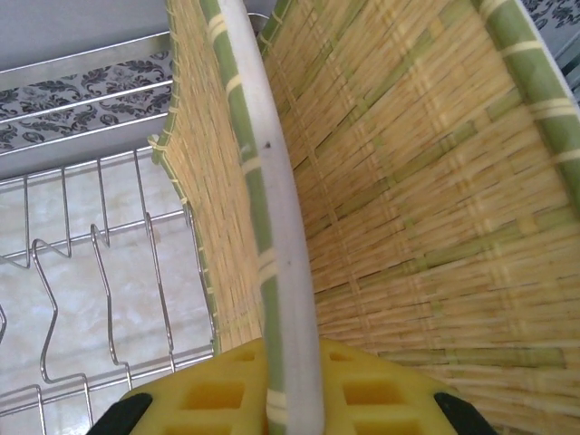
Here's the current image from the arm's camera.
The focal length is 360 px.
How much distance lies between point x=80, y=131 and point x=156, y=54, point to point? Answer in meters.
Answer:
0.102 meters
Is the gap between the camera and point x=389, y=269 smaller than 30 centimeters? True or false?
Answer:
True
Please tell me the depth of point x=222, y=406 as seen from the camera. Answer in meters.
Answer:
0.067 meters
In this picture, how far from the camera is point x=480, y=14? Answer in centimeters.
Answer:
10.0 centimeters
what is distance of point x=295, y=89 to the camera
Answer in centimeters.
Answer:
18.6 centimeters
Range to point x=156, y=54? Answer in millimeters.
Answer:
228 millimeters
